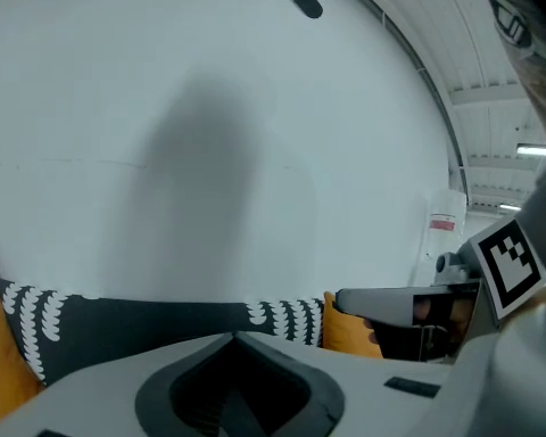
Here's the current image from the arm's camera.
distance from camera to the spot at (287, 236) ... 0.47 m.
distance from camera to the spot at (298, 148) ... 0.49 m.
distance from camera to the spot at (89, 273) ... 0.22 m.
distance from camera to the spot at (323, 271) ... 0.56 m.
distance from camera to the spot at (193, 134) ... 0.34 m.
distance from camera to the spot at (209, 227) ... 0.36 m.
